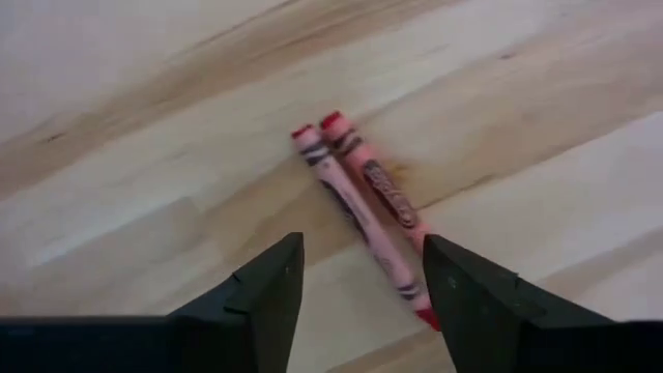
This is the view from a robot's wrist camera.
Tell me the distance between the spot at pixel (267, 334) and the spot at pixel (148, 248). Measure in metres.

0.082

0.18m — is the spot at pixel (357, 265) closer than that to the camera? Return a boolean.

True

Camera-to-spot at pixel (97, 119) range? Measure in metres.

0.115

Compute the depth of the spot at pixel (513, 154) in camera coordinates. Measure in metres.

0.122

does the spot at pixel (38, 30) sit closer to the lens than the spot at pixel (267, 334) does
Return a boolean.

False

